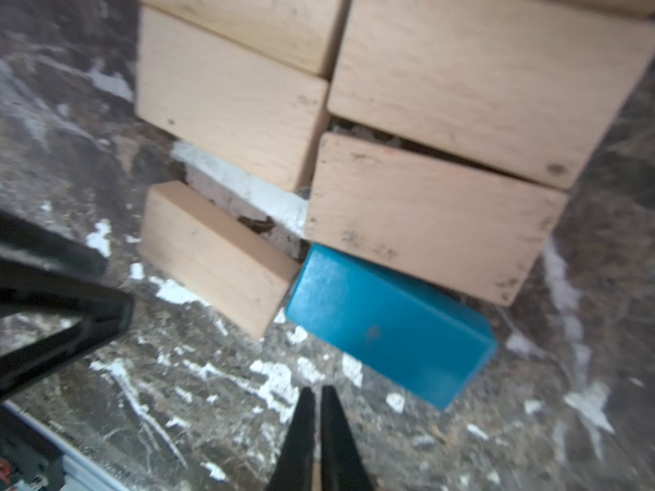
What depth would a depth sensor at the camera report for the teal rectangular block seen at 389,327 in centimeters?
Answer: It's 8.4 centimeters away.
Which one is less deep in the scene, the narrower tan block seen at 215,255 or the wide tan block seen at 431,216?
Answer: Closer: the wide tan block
Checking: how far is the point at 368,400 from my camera right now in centimeters?
Answer: Close to 11.7 centimeters.
please estimate depth for the point at 94,466
Measure in centimeters.
Answer: Around 21.8 centimeters.
